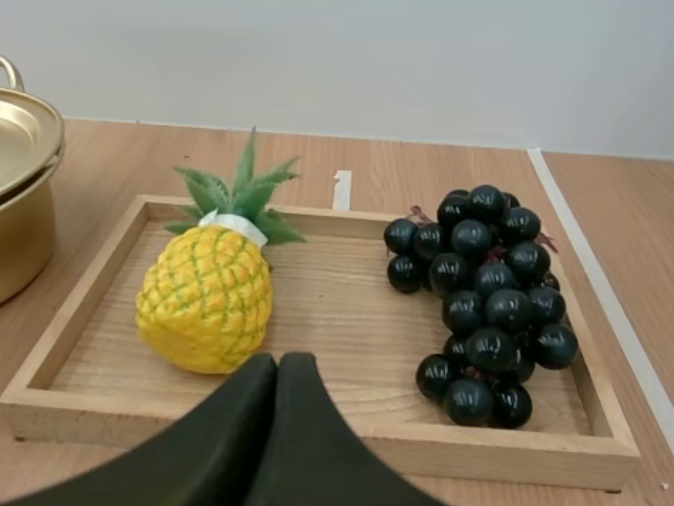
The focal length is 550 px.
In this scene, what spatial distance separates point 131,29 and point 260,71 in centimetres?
10.8

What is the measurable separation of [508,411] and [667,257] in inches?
8.25

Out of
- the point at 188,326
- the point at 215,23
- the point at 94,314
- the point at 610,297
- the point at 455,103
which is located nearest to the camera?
the point at 188,326

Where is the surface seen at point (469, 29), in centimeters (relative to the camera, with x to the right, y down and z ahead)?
(10.4, -17.6, 42.1)

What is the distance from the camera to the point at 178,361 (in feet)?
0.802

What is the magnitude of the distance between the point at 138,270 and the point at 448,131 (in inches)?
11.35

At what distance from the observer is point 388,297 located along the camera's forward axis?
311mm

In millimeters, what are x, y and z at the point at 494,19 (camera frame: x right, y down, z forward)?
(122, -181, 415)

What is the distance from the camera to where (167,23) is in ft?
1.414

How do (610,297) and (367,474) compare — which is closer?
(367,474)

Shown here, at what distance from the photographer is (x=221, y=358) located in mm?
240

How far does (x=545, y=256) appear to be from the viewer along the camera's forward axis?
268mm

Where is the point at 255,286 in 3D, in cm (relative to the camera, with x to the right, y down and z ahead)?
(-3.6, 1.5, 24.5)

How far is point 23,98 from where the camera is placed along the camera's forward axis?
335 millimetres

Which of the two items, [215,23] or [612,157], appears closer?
[215,23]

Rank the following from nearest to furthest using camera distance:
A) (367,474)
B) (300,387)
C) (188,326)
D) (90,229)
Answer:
1. (367,474)
2. (300,387)
3. (188,326)
4. (90,229)

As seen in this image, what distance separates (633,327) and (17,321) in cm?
34.0

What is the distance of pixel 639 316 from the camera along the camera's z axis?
0.320 metres

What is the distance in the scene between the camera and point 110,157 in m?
0.438

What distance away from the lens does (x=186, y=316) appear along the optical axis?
22.5 centimetres

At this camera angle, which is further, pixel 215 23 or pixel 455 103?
pixel 455 103

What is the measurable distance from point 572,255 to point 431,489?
0.663 ft

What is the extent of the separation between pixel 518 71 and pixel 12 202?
37.3 centimetres
